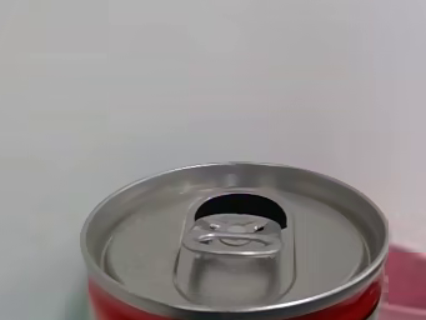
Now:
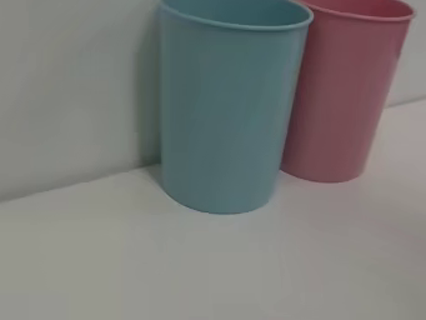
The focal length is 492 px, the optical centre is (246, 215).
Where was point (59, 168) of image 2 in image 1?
out of view
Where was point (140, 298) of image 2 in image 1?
out of view
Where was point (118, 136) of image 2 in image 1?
out of view
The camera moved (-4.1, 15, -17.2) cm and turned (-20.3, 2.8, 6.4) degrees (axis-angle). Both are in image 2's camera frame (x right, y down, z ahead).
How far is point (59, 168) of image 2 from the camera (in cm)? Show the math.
In image 1: out of view, so can't triangulate
Depth ≈ 59.5 cm
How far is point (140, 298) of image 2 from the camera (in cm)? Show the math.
In image 1: out of view, so can't triangulate
Depth ≈ 47.5 cm
